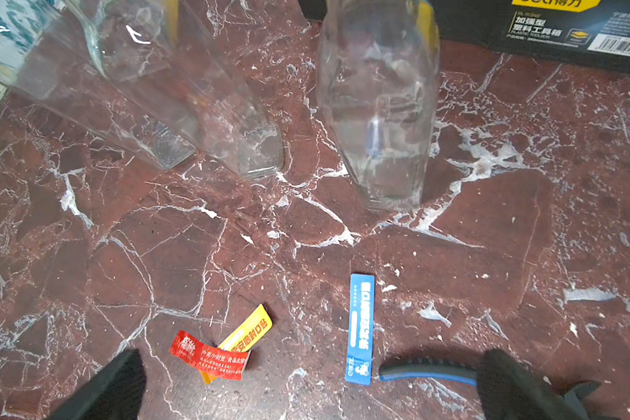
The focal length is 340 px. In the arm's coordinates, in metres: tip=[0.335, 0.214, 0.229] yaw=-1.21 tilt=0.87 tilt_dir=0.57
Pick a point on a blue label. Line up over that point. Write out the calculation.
Blue label: at (362, 283)
Going straight down, the gripper lands at: (369, 335)
Gap right in the image ≈ -0.003 m
Gap up in the image ≈ 0.040 m
Image right, in the arm's axes = (cos(yaw), sin(yaw)) = (cos(-1.21), sin(-1.21)) = (0.353, -0.936)
Image up, in the arm's axes = (-sin(yaw), cos(yaw)) = (0.936, 0.353)
Move = gap right · image right + gap up · image up = -0.003 · (0.353, -0.936) + 0.040 · (0.936, 0.353) = (0.036, 0.017) m
Goal = tip + move = (0.335, 0.214) + (0.036, 0.017) = (0.371, 0.231) m
Distance to move = √(0.036² + 0.017²) = 0.040 m
Lined up before moving (within 0.02 m)? 0.040 ≥ 0.02, so no
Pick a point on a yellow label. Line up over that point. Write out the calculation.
Yellow label: at (555, 0)
Going straight down, the gripper lands at: (369, 335)
Gap right in the image ≈ 0.157 m
Gap up in the image ≈ 0.220 m
Image right, in the arm's axes = (cos(yaw), sin(yaw)) = (cos(-1.21), sin(-1.21)) = (0.353, -0.936)
Image up, in the arm's axes = (-sin(yaw), cos(yaw)) = (0.936, 0.353)
Move = gap right · image right + gap up · image up = 0.157 · (0.353, -0.936) + 0.220 · (0.936, 0.353) = (0.261, -0.069) m
Goal = tip + move = (0.335, 0.214) + (0.261, -0.069) = (0.596, 0.145) m
Distance to move = √(0.261² + (-0.069)²) = 0.270 m
Lined up before moving (within 0.02 m)? 0.270 ≥ 0.02, so no
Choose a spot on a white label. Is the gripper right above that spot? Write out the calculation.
White label: at (629, 46)
Going straight down, the gripper lands at: (369, 335)
Gap right in the image ≈ 0.216 m
Gap up in the image ≈ 0.198 m
Image right, in the arm's axes = (cos(yaw), sin(yaw)) = (cos(-1.21), sin(-1.21)) = (0.353, -0.936)
Image up, in the arm's axes = (-sin(yaw), cos(yaw)) = (0.936, 0.353)
Move = gap right · image right + gap up · image up = 0.216 · (0.353, -0.936) + 0.198 · (0.936, 0.353) = (0.262, -0.132) m
Goal = tip + move = (0.335, 0.214) + (0.262, -0.132) = (0.597, 0.082) m
Distance to move = √(0.262² + (-0.132)²) = 0.293 m
Lined up (within 0.02 m)? 0.293 ≥ 0.02, so no
